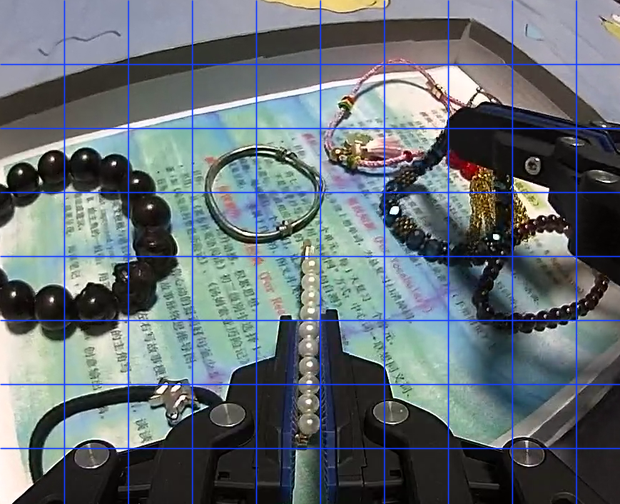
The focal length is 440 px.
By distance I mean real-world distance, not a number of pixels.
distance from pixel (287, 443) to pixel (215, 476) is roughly 0.6 in
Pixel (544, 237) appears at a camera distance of 6.8 in.
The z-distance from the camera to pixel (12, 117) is 6.0 in.
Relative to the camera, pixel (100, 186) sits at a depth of 6.4 in.
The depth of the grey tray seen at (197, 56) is 7.0 in.
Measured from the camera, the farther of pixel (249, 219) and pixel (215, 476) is pixel (249, 219).
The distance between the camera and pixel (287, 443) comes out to 2.9 in.
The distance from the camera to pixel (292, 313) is 5.5 in.
